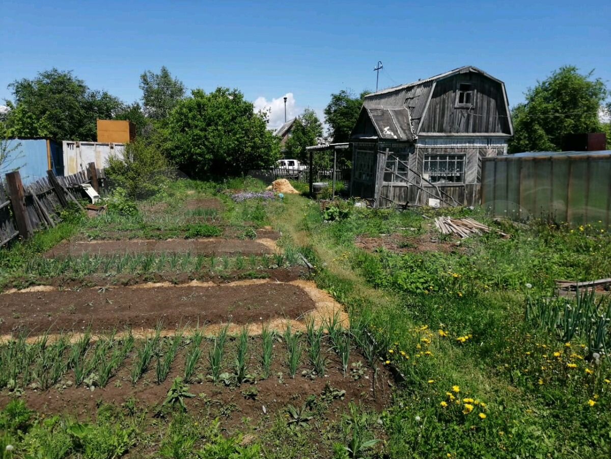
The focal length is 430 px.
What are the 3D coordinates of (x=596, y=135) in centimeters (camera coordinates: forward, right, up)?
(1398, 939, 303)

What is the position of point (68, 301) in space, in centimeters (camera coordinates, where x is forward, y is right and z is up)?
(669, -366, -111)

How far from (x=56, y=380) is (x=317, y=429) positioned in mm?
2656

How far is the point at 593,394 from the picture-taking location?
13.8ft

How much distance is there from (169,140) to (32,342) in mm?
20578

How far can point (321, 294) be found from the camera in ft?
25.5

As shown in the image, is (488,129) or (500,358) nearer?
(500,358)

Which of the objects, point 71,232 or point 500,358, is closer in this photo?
point 500,358

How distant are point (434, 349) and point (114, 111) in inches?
1953

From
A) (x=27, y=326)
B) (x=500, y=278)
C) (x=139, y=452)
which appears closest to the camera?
(x=139, y=452)

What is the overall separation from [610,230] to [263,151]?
18.2 meters

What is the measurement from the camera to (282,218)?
14.9 meters

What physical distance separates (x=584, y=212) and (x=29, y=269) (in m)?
13.0

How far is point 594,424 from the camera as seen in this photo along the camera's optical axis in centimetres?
389

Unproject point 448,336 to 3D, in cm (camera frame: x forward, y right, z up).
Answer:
(571, 189, -141)

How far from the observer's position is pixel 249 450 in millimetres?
3441

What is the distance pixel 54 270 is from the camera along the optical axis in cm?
796

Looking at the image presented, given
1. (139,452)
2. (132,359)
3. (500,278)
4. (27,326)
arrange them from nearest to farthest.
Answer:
(139,452)
(132,359)
(27,326)
(500,278)

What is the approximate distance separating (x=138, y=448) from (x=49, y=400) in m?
1.11

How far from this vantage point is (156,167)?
17.5 metres

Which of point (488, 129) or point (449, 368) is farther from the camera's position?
point (488, 129)

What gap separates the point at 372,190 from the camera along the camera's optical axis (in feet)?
59.0

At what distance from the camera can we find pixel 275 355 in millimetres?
5059
